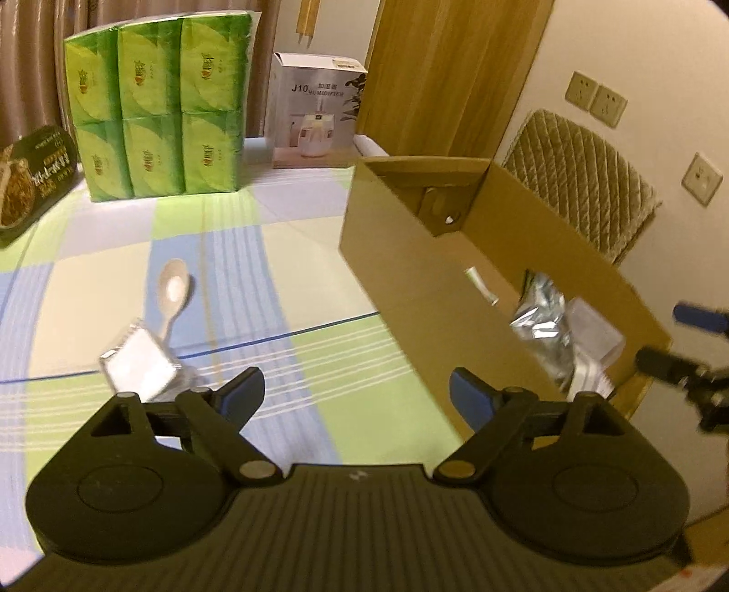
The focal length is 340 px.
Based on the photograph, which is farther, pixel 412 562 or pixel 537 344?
pixel 537 344

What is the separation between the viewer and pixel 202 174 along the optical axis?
42.6cm

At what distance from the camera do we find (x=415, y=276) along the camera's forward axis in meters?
0.288

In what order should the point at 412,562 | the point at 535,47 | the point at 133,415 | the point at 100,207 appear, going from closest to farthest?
the point at 412,562 → the point at 133,415 → the point at 100,207 → the point at 535,47

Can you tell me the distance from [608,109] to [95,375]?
1.051 meters

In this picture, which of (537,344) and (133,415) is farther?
(537,344)

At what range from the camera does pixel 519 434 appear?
3.02 inches

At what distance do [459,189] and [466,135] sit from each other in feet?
1.711

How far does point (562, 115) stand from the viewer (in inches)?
27.40

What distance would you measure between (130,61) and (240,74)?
0.148m

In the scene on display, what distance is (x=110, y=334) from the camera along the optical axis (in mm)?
273

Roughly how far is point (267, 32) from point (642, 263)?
4.869ft

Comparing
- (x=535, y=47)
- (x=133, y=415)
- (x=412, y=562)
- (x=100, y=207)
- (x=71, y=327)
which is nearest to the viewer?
(x=412, y=562)

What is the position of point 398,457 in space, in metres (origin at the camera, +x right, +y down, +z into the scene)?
(0.033, 0.140, 0.262)

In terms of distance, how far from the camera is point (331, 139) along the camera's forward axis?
1.711 ft

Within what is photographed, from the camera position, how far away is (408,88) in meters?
0.652

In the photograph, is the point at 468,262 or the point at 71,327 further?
the point at 468,262

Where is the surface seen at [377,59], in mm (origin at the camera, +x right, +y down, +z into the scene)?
(34, -467, 573)

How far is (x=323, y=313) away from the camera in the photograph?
35.3 centimetres

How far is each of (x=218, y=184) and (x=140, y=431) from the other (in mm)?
451

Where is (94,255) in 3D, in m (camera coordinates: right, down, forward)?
(-0.331, -0.045, 0.328)

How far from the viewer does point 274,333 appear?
324mm

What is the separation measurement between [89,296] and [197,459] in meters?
0.354
